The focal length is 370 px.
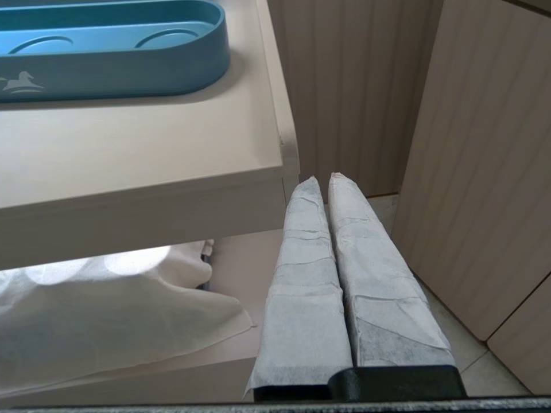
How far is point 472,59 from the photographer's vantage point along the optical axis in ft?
2.044

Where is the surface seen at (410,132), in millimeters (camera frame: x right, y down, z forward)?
(420, -230, 1136)

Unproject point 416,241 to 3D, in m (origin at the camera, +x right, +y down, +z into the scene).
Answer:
(0.399, 0.099, 1.028)

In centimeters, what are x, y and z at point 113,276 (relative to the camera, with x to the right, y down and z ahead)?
(-25.7, 11.1, 60.3)

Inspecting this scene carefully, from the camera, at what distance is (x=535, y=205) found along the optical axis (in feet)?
2.108

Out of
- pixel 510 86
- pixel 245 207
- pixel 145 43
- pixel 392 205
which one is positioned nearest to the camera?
pixel 245 207

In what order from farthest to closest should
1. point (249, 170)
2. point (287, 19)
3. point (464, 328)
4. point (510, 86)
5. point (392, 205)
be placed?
point (392, 205) > point (464, 328) > point (287, 19) > point (510, 86) > point (249, 170)

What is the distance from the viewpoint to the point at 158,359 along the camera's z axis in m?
0.694

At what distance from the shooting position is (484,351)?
97.0cm

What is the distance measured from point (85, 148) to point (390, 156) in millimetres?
1039

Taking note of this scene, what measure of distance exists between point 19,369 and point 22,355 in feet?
0.089

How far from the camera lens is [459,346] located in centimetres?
98.8

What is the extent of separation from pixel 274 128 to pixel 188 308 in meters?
0.462

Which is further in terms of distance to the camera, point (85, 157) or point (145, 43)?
point (145, 43)

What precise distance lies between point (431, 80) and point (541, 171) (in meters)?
0.265

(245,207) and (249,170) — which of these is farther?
(245,207)

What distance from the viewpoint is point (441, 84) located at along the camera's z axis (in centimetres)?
70.3

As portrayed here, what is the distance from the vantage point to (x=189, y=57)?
348 mm

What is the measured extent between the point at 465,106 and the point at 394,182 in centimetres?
63.2

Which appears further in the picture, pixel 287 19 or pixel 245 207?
pixel 287 19

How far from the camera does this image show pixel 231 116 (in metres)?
0.346

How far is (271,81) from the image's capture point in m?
0.325

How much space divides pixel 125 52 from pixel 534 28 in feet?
1.812
